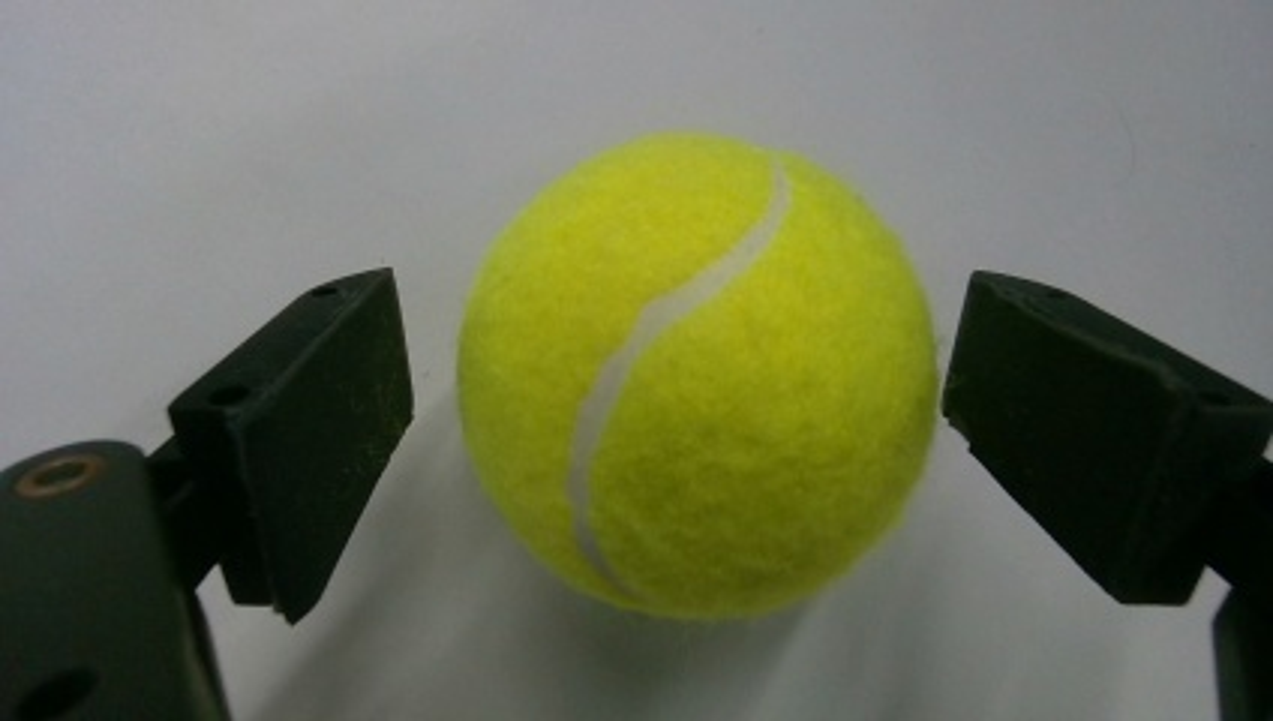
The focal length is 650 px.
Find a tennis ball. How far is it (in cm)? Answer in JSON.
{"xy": [695, 371], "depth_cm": 6.4}
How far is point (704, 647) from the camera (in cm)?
11.0
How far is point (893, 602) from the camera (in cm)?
11.9
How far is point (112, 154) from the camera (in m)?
0.132
